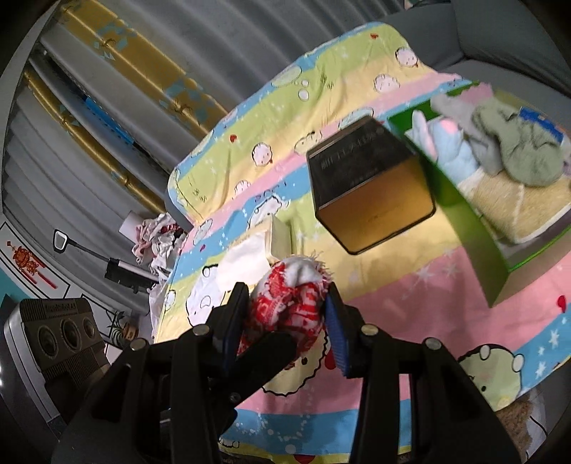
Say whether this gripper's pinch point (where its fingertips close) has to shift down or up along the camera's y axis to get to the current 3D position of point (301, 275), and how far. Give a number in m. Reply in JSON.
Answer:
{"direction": "up", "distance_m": 0.018}

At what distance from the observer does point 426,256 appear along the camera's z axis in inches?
7.57

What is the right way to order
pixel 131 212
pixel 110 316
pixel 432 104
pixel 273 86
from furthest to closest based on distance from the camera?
1. pixel 110 316
2. pixel 131 212
3. pixel 273 86
4. pixel 432 104

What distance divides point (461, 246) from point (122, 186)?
152.6 cm

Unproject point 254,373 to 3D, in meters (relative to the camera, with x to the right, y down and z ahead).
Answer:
(-0.014, 0.059, 0.078)

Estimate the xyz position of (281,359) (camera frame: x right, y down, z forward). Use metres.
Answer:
(-0.003, 0.055, 0.084)

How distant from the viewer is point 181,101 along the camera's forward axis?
823 mm

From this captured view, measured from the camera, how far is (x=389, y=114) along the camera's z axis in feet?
1.25

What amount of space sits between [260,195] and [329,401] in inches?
18.10

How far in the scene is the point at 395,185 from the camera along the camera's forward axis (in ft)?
0.61

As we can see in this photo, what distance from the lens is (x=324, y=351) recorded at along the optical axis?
206mm

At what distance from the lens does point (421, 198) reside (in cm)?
19.8

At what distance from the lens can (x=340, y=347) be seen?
0.07 meters

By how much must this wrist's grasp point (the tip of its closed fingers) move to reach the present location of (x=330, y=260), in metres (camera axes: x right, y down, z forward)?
(0.055, -0.001, 0.153)

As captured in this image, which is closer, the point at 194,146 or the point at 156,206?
the point at 194,146

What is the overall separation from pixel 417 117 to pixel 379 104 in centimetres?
32.5

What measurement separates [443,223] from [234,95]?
1.01 metres

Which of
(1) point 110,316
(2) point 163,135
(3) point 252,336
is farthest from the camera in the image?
(1) point 110,316

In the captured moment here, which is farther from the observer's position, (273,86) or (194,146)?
(194,146)

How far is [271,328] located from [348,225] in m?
0.16

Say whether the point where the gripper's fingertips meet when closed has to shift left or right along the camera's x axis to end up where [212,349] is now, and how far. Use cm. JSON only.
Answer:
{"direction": "left", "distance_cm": 2.8}

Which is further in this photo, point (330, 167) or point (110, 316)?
point (110, 316)

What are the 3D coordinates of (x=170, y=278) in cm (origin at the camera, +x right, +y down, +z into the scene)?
(-36.6, 14.2, 60.7)

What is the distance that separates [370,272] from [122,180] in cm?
137.4

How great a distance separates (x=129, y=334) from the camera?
5.416 feet

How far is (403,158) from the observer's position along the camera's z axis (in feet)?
0.56

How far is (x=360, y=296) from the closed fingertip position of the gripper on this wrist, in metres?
0.13
